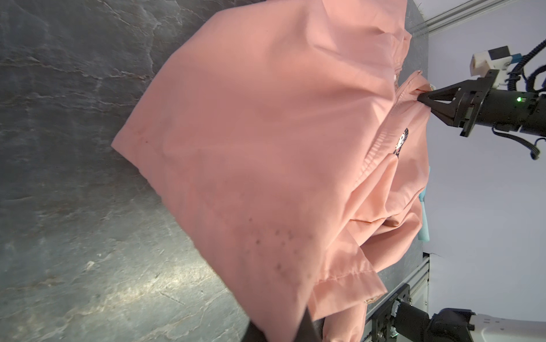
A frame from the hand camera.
How do the surface at (118, 108) and the surface at (215, 300) compare, which is closer to the camera? Return JSON. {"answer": "surface at (118, 108)"}
How do the surface at (447, 42) and the surface at (81, 108) compare, which is closer to the camera? Return JSON. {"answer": "surface at (81, 108)"}
How do the surface at (145, 265) and the surface at (447, 50) compare, which is closer to the camera? Return JSON. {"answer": "surface at (145, 265)"}
Distance of the surface at (496, 231) from the lens in centimeters? Return JSON. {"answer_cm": 53.5}
